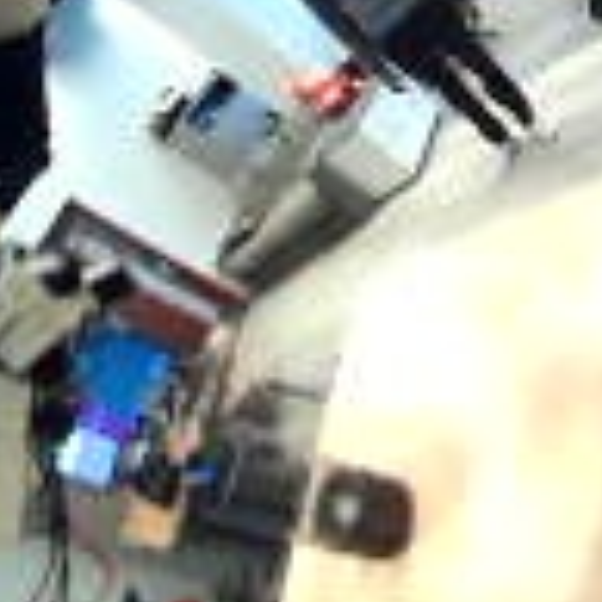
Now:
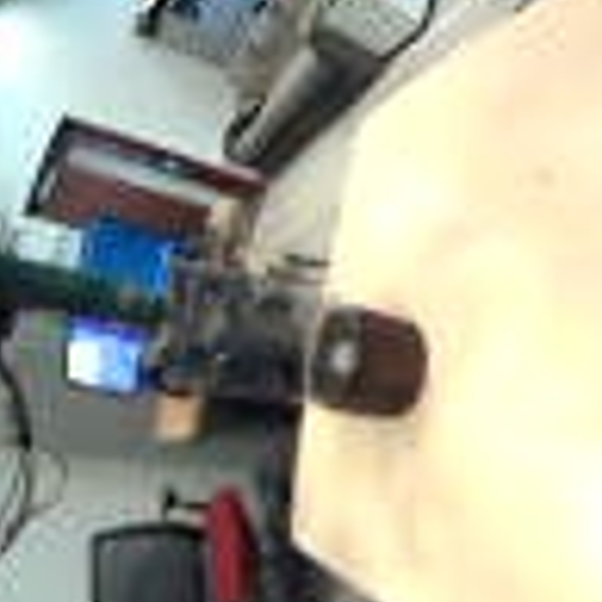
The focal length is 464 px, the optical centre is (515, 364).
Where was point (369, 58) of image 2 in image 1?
[364, 200]
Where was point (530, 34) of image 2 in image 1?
[517, 240]
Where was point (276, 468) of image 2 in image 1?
[236, 585]
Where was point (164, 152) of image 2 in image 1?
[156, 251]
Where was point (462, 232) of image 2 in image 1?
[448, 414]
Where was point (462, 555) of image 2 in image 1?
out of view
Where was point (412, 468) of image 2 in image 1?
out of view
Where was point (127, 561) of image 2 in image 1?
out of view
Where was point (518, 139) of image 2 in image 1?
[497, 344]
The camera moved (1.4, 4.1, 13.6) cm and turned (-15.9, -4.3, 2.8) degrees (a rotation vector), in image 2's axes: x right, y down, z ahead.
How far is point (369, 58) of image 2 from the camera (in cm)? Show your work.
In image 1: (364, 200)
Lens distortion: too large to triangulate
Depth by eye ≈ 249.3 cm
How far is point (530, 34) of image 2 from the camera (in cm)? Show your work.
In image 1: (517, 240)
Lens distortion: too large to triangulate
Depth by eye ≈ 49.8 cm
